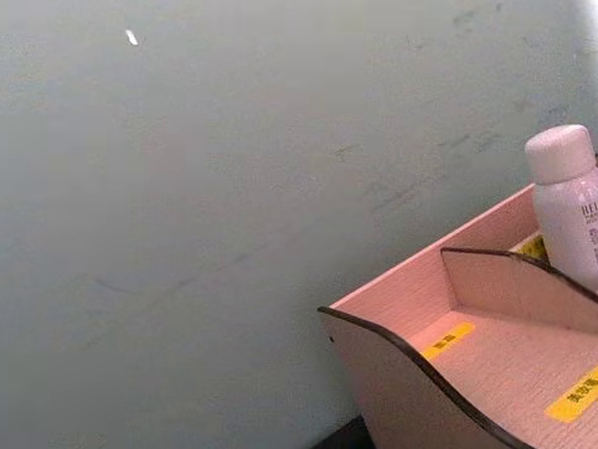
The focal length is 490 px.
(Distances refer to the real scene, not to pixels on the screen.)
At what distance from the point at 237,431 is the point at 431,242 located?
24.3 cm

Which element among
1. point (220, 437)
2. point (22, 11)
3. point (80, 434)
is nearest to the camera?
point (22, 11)

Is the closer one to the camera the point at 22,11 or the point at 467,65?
the point at 22,11

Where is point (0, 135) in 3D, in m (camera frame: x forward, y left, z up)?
(0.320, 0.198, 0.059)

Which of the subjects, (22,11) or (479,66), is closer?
(22,11)

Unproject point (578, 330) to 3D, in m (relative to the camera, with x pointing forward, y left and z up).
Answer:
(0.315, -0.181, -0.069)

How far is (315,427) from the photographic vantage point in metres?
0.446

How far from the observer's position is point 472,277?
370 millimetres

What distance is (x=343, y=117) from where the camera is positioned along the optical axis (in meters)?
0.399

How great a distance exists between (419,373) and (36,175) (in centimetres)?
28.0

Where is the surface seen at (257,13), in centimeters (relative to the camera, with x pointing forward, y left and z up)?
(36.1, 3.0, 15.4)

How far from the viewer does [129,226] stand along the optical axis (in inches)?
14.12

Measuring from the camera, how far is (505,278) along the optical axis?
1.128ft

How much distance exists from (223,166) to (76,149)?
4.11 inches

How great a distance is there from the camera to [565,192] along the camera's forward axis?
330mm

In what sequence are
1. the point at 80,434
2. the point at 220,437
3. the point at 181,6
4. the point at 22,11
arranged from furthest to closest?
the point at 220,437
the point at 80,434
the point at 181,6
the point at 22,11

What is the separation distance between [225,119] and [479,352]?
0.811 feet

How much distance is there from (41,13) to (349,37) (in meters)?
0.218

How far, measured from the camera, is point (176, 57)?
1.142 feet

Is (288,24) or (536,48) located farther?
(536,48)

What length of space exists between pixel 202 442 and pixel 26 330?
17.3 centimetres

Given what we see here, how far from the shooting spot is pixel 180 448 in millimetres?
406

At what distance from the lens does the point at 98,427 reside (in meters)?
0.379
